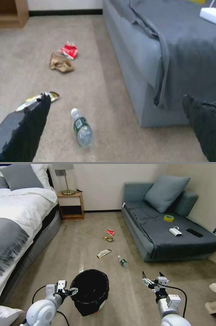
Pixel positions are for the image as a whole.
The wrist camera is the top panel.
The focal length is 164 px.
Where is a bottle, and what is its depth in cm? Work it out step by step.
Location: (81, 132)
Edge pixels: (75, 108), (88, 147)
Size in pixels = √((88 - 75)² + (147 - 108)²) = 41 px
Actual size ≈ 16.3 cm
Distance = focal length × actual size / size in pixels = 164 × 16.3 / 41 = 65.2 cm
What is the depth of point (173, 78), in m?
0.53
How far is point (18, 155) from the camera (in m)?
0.08
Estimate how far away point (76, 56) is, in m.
1.17
